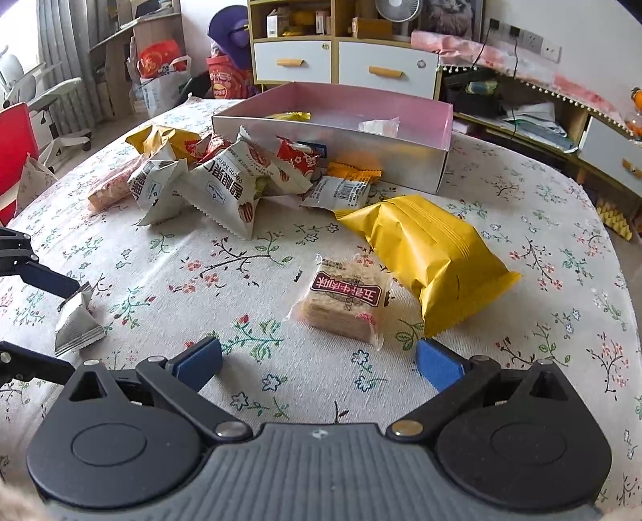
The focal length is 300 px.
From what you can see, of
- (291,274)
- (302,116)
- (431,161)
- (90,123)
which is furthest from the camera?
(90,123)

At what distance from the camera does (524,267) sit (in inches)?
7.56

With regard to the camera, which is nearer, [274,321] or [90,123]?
[274,321]

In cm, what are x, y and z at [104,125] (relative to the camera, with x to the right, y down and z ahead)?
(-167.8, -115.6, 168.2)

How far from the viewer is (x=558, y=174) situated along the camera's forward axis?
318 millimetres

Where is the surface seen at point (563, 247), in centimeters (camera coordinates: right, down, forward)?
(22.8, -2.3, 20.8)

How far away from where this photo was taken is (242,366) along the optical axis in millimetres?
144

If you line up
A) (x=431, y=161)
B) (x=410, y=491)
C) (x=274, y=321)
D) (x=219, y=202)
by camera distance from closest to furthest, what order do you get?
(x=410, y=491), (x=274, y=321), (x=219, y=202), (x=431, y=161)

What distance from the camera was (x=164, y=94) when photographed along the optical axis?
1315 millimetres

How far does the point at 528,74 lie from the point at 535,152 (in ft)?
0.95

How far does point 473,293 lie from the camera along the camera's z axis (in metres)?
0.14

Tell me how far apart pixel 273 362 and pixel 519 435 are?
0.395 ft

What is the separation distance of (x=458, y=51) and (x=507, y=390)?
105.6cm

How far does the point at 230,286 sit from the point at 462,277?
0.441 feet

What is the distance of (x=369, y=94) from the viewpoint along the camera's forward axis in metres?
0.38

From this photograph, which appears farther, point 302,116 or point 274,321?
point 302,116

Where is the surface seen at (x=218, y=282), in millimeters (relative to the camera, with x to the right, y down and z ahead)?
(-64, 6, 183)

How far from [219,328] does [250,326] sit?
0.059 feet

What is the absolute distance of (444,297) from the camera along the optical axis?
0.14 metres

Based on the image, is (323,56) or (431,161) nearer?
(431,161)

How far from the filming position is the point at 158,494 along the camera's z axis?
0.110ft

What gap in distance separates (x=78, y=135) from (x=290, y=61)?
1647mm

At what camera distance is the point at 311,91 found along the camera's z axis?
1.330 ft
